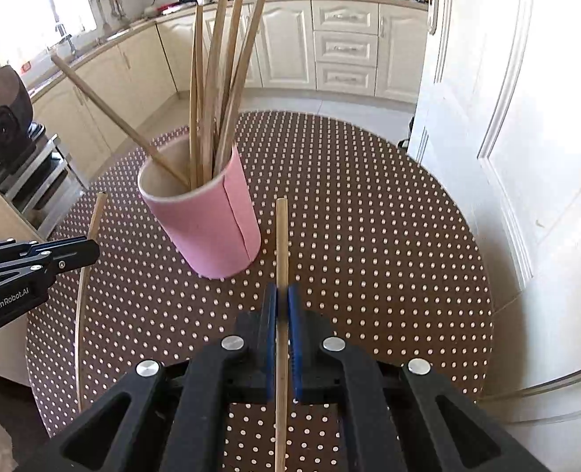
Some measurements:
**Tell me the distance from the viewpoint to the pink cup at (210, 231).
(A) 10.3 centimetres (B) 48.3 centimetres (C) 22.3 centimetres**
(C) 22.3 centimetres

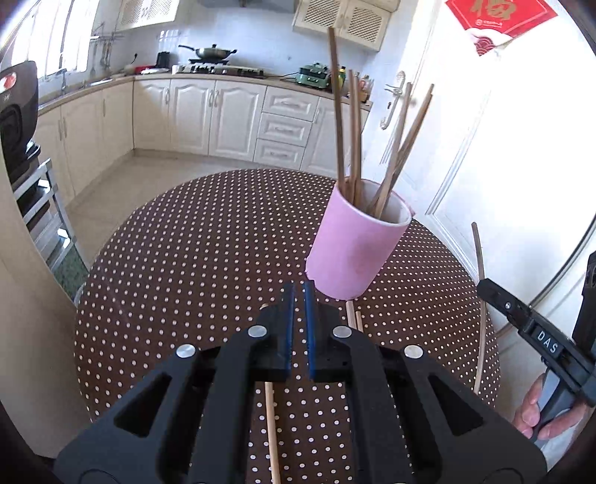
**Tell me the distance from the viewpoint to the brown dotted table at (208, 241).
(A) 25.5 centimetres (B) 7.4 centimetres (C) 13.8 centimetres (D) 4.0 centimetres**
(A) 25.5 centimetres

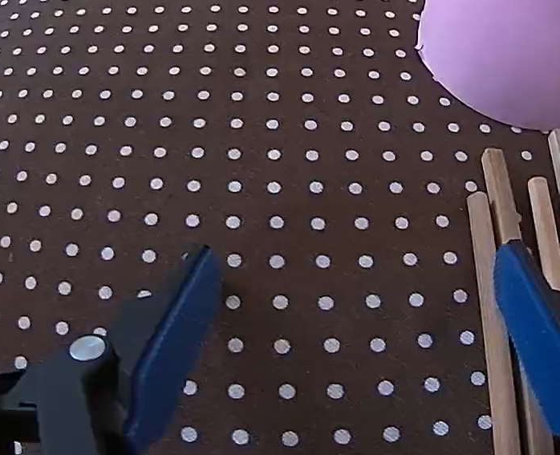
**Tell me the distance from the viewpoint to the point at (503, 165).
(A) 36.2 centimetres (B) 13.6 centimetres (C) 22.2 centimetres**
(B) 13.6 centimetres

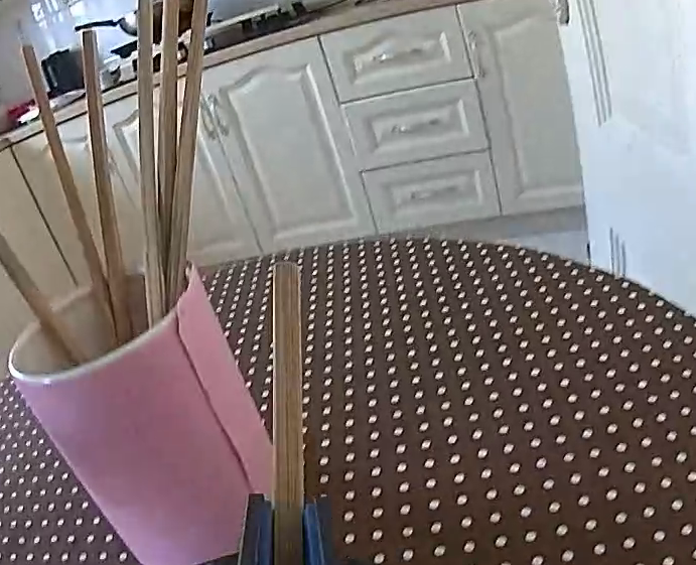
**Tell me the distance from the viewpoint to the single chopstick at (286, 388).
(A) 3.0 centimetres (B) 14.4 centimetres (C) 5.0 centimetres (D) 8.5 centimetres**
(B) 14.4 centimetres

